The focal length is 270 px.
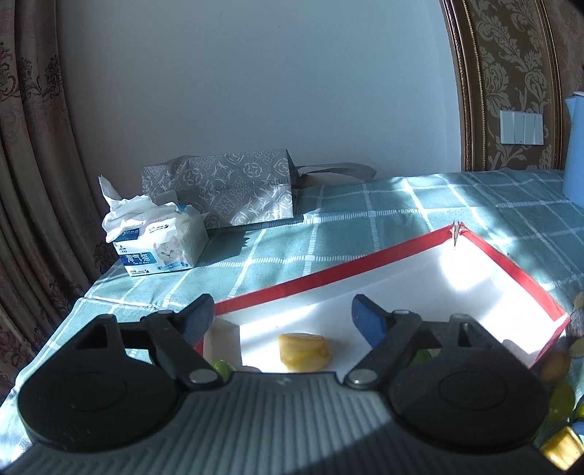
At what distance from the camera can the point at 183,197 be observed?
0.462 metres

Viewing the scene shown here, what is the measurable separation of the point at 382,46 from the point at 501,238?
0.537m

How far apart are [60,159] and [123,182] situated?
0.283m

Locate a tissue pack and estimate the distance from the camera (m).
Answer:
(161, 241), 0.367 m

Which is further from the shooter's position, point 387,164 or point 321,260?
point 387,164

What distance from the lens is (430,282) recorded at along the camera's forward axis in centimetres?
25.9

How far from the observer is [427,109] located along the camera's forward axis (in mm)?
590

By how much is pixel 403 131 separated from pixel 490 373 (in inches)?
27.96

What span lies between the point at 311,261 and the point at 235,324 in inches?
5.22

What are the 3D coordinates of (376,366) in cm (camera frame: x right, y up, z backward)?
(2.5, -3.6, -6.4)

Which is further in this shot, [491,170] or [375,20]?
[491,170]

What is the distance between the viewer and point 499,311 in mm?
196

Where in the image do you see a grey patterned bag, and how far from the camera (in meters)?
(226,190), 0.467 meters

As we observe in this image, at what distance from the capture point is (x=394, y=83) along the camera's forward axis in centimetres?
57.9

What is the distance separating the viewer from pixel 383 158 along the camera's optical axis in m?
0.679

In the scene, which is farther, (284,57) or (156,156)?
(156,156)

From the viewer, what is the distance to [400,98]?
59.5 centimetres

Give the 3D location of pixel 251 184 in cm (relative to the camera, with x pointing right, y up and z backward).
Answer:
(-5.4, 8.1, -46.2)

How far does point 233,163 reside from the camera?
445 mm

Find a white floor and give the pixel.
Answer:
(346,307)
